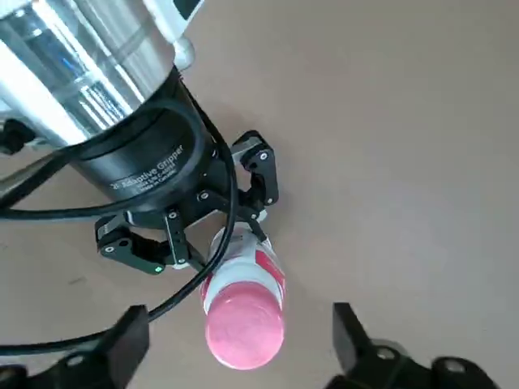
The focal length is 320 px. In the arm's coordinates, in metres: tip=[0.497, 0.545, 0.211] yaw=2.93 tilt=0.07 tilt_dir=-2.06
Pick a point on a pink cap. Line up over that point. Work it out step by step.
Pink cap: pixel (245, 328)
Going straight down, the gripper lands at: (243, 305)
Offset right in the image ~ 0.000 m
Offset up in the image ~ -0.011 m
Image right, in the arm's axes = (cos(yaw), sin(yaw)) = (cos(2.93), sin(2.93)) = (-0.978, 0.210)
Image up, in the arm's axes = (-sin(yaw), cos(yaw)) = (-0.210, -0.978)
Move = offset right * image right + offset up * image up = 0.000 * (-0.978, 0.210) + (-0.011) * (-0.210, -0.978) = (0.002, 0.011) m
Goal = tip + move = (0.497, 0.545) + (0.002, 0.011) = (0.499, 0.556) m
Distance to move = sqrt(0.002**2 + 0.011**2) = 0.011 m
Already lined up (within 0.02 m)? 0.011 < 0.02, so yes
